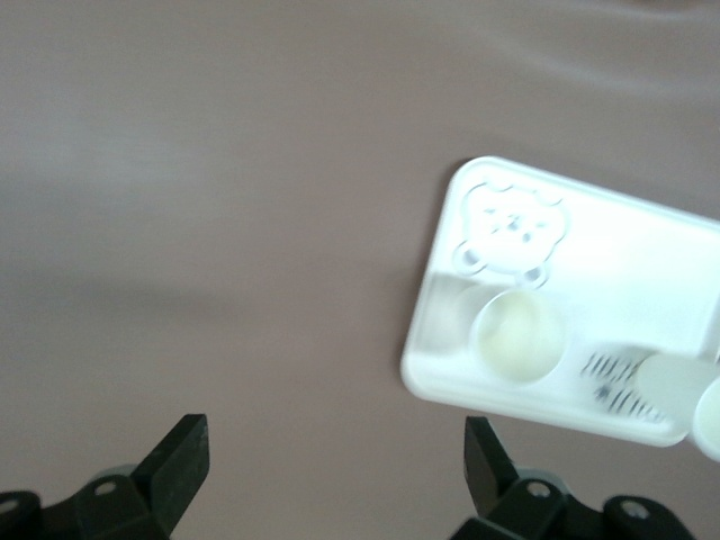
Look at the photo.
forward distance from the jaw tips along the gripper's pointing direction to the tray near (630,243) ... 253 millimeters
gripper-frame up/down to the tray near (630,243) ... 70 millimeters up
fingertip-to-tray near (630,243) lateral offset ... 263 millimeters right
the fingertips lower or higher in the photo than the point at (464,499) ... higher
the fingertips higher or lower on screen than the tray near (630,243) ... lower
